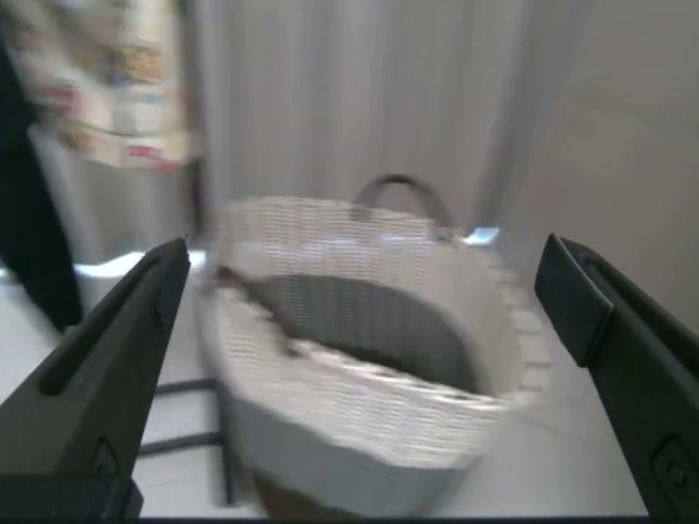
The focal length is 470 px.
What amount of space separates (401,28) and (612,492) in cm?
114.6

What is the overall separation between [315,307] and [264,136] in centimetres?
58.9

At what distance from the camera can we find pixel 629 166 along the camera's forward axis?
3.676ft

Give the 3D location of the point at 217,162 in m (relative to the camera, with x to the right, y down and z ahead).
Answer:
(-0.351, -0.267, 1.236)

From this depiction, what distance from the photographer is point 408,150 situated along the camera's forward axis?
140.4 centimetres

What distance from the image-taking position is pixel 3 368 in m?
0.953

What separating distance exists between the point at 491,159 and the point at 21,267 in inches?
51.68

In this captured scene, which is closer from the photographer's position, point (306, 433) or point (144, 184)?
point (306, 433)

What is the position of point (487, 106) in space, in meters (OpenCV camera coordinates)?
(0.408, -0.461, 1.404)

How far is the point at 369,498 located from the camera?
23.65 inches

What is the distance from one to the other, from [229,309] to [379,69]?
3.067 ft

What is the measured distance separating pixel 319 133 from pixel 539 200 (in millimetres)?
661

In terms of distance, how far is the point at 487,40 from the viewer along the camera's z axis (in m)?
1.299

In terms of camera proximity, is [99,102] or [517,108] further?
[517,108]

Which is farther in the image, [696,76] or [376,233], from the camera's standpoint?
[696,76]

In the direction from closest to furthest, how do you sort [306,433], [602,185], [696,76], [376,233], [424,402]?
[424,402] < [306,433] < [376,233] < [696,76] < [602,185]

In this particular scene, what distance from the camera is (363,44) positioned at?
120.2 centimetres

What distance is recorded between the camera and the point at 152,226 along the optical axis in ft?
4.185

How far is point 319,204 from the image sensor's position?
0.783 m

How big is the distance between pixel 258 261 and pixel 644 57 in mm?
996

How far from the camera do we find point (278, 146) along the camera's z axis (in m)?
1.278

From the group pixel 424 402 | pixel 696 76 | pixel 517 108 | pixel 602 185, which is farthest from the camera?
pixel 517 108

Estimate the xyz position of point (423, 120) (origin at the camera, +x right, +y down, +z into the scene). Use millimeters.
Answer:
(213, -412, 1367)
